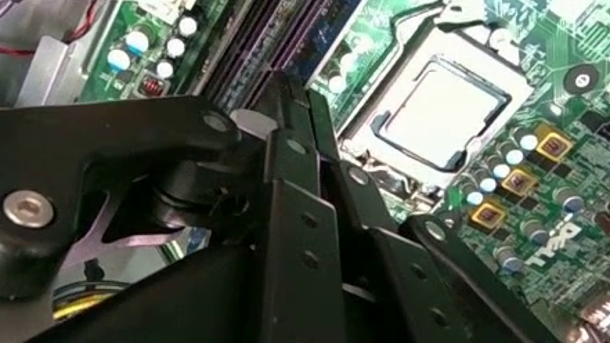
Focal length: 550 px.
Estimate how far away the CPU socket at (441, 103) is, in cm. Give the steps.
Real size ~ 5.5 cm
Endpoints: (393, 167), (485, 47)
Apparent size = sqrt((485 - 393)**2 + (167 - 47)**2) = 151 px
Distance = focal length * real size / apparent size = 550 * 5.5 / 151 = 20.0 cm
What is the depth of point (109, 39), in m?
0.196
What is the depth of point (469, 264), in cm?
11.5
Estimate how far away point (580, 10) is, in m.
0.184
